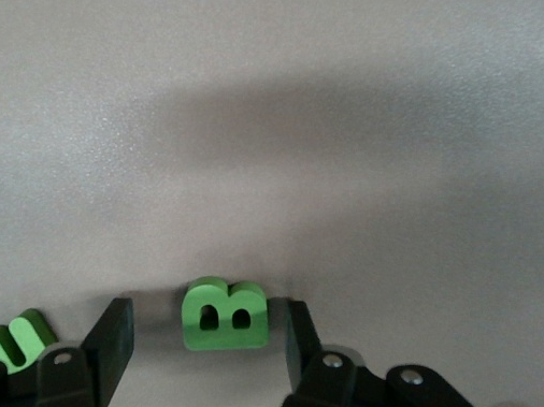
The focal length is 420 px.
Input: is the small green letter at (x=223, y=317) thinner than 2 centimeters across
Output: no
